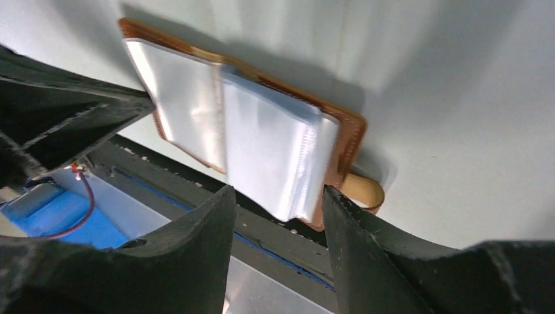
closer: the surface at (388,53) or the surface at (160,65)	the surface at (388,53)
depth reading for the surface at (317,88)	132 millimeters
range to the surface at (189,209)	319 millimeters
